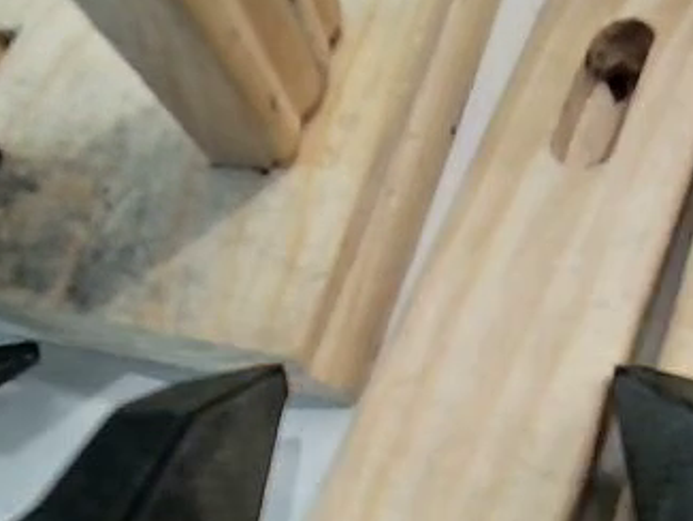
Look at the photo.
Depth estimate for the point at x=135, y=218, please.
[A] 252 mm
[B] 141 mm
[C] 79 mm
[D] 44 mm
[B]
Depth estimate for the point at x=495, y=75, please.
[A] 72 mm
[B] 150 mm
[B]
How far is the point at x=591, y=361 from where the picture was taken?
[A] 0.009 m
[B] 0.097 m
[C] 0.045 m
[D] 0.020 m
[B]
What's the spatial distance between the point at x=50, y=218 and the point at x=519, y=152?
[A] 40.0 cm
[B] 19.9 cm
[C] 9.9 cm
[C]
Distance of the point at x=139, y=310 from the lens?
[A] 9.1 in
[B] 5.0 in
[B]
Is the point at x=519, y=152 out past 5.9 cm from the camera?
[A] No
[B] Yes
[B]
